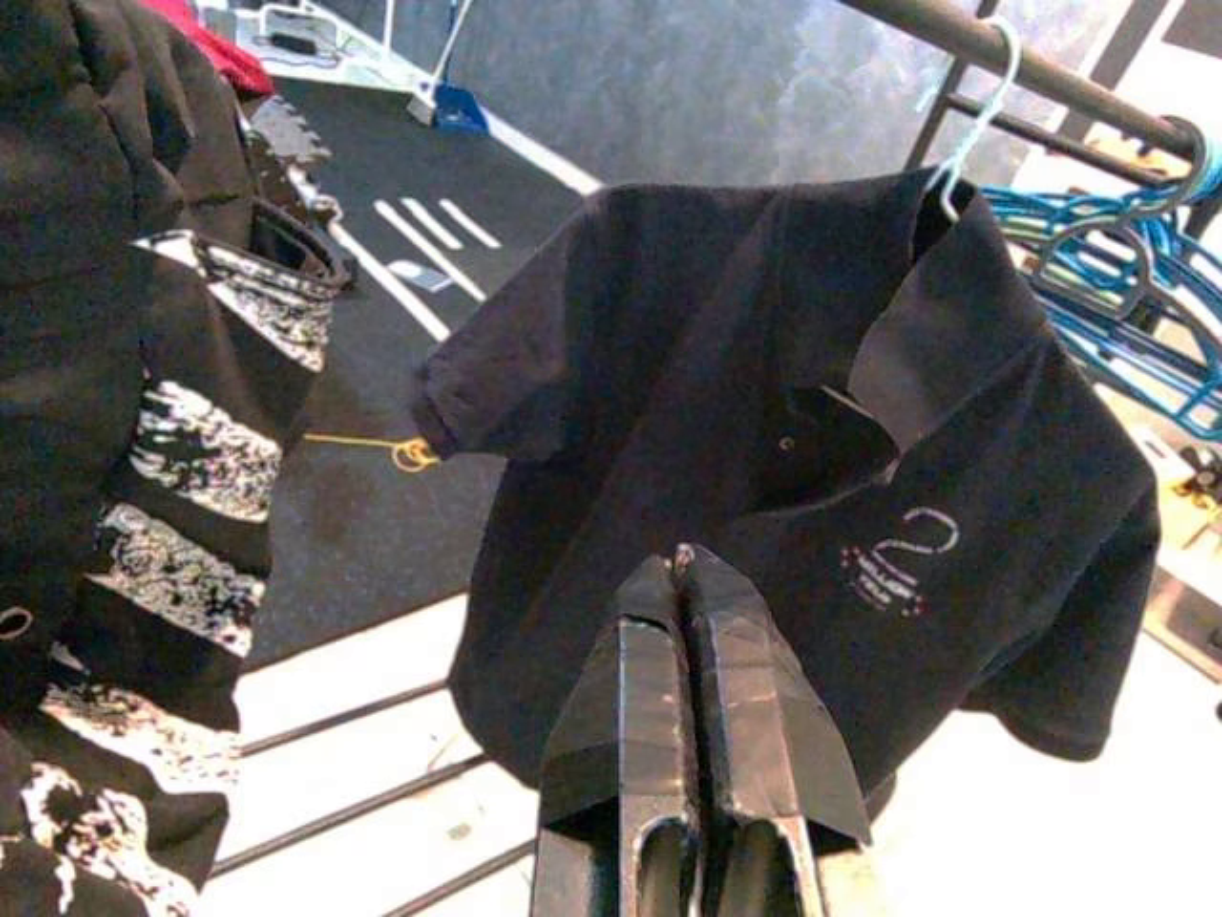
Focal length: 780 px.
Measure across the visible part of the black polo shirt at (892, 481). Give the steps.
Actual size ≈ 46.2 cm
Edges: (497, 500), (1146, 469)
Size in the image = √((1146 − 497)² + (500 − 469)²) = 650 px
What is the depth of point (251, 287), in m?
0.282
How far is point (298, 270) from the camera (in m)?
0.311
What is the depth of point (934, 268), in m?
0.410
